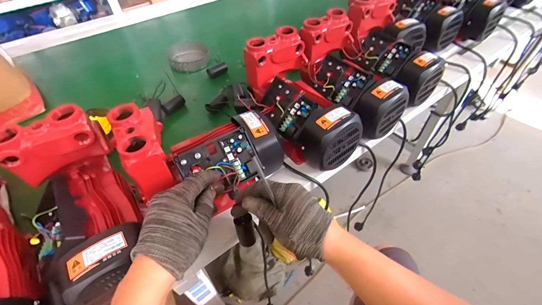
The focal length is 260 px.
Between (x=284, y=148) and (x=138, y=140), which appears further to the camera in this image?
(x=284, y=148)

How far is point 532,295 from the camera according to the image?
1.090 m

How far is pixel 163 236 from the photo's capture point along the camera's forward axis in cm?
29.2

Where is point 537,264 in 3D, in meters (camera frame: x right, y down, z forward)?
(1.129, 0.474, 1.111)

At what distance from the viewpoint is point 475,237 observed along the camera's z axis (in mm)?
1216

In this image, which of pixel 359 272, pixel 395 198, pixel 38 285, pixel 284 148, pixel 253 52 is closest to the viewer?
pixel 359 272

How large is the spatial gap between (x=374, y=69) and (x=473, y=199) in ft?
3.414

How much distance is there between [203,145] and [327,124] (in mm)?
217

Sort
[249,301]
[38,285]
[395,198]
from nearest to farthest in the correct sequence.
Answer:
[38,285]
[249,301]
[395,198]

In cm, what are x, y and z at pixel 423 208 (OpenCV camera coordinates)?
(82.0, 29.9, 140.7)

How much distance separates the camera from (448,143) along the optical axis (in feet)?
4.685

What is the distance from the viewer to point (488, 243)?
1189 mm

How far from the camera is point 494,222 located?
1.197m

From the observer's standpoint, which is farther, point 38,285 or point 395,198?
point 395,198

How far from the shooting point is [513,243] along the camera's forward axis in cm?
115.2

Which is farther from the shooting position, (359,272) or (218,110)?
(218,110)

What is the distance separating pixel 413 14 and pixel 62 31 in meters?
1.310

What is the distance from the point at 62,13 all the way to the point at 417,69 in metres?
2.741

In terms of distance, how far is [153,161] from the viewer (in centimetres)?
33.9

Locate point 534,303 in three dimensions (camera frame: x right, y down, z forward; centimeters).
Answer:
(108.6, 62.1, 108.2)

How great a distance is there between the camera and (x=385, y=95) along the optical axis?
51.5cm

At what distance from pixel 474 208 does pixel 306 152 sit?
3.912 feet

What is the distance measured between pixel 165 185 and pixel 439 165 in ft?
4.972
